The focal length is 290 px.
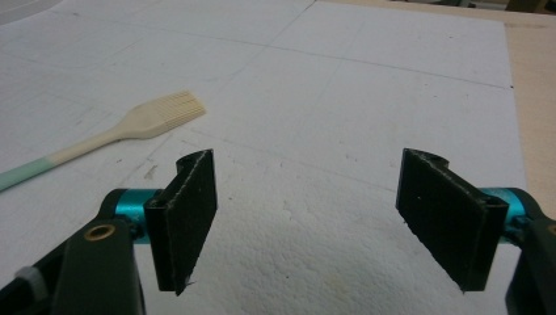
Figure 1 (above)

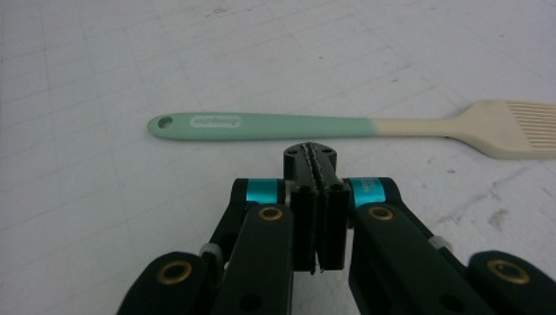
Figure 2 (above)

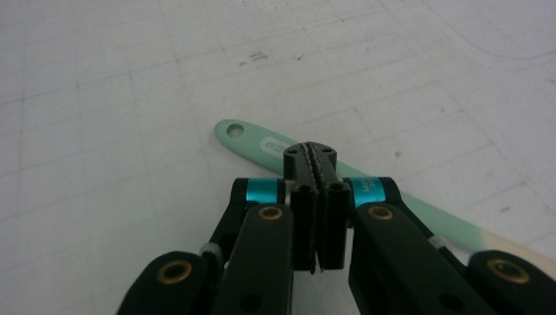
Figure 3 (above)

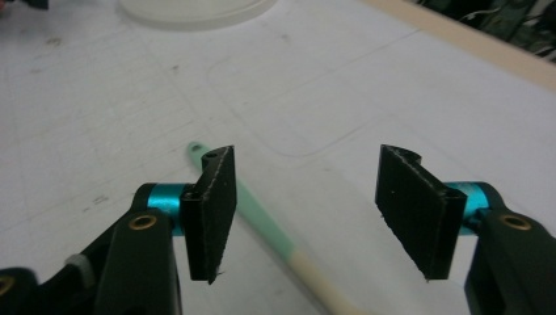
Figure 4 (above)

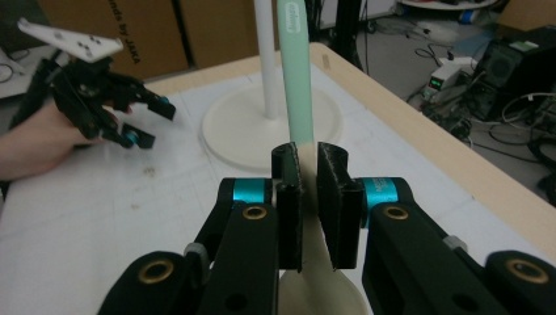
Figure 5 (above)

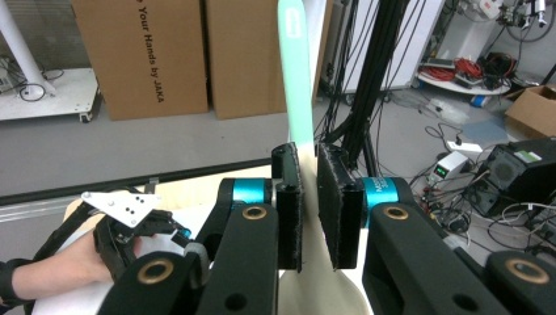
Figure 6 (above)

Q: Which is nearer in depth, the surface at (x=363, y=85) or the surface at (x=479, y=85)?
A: surface at (x=363, y=85)
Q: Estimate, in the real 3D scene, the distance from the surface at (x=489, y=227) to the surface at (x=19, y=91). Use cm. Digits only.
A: 284.7
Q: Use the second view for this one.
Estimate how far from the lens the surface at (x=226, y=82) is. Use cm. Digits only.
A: 16.2
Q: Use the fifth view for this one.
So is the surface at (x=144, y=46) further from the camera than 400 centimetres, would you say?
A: No.
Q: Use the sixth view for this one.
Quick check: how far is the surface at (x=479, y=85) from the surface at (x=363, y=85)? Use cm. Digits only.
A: 168.5
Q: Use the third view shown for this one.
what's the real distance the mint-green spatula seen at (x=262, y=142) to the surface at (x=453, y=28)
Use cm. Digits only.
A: 13.5
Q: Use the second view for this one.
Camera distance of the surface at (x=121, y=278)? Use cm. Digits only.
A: 10.5
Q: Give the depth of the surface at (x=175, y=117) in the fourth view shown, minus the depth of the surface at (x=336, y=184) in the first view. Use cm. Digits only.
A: 7.7
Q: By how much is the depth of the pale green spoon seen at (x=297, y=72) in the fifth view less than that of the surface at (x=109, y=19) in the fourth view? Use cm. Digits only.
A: 23.0
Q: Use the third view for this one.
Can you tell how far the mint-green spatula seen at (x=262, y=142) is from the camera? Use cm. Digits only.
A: 12.4
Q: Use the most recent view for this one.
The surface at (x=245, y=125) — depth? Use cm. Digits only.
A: 190.2
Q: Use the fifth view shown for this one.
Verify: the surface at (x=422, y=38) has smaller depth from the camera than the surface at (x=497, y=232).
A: No.
